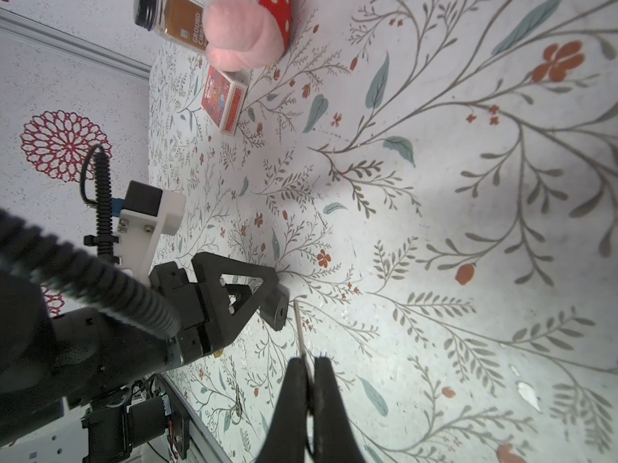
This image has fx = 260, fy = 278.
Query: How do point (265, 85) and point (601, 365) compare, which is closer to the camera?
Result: point (601, 365)
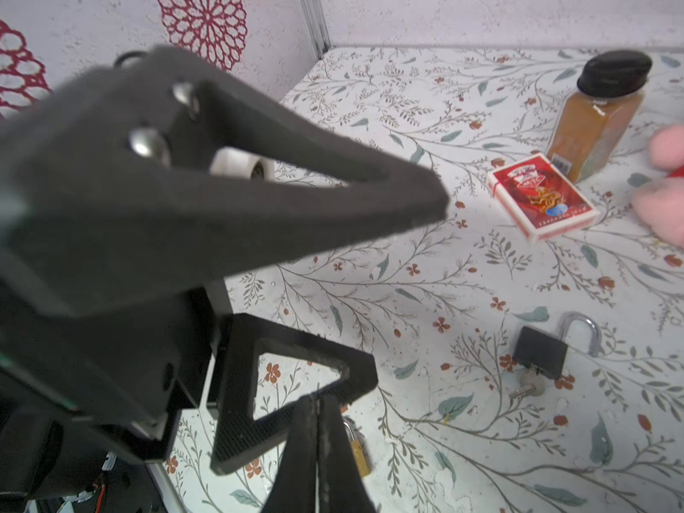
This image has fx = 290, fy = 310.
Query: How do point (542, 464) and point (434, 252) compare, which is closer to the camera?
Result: point (542, 464)
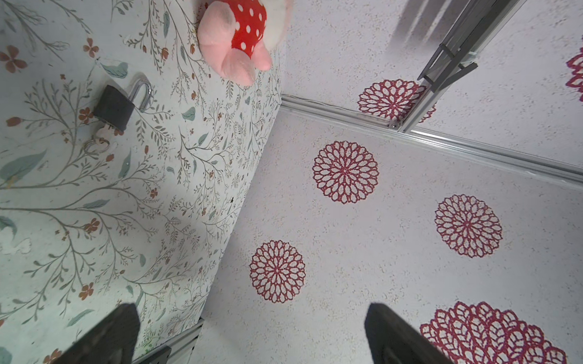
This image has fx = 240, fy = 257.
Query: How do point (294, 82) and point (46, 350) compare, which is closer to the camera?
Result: point (46, 350)
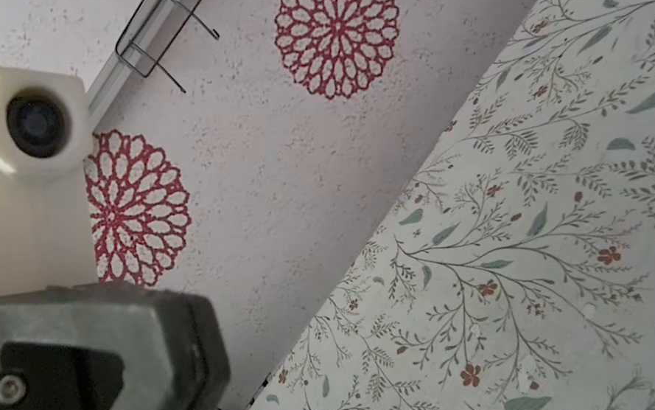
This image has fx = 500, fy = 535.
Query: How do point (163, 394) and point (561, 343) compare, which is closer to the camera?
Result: point (163, 394)
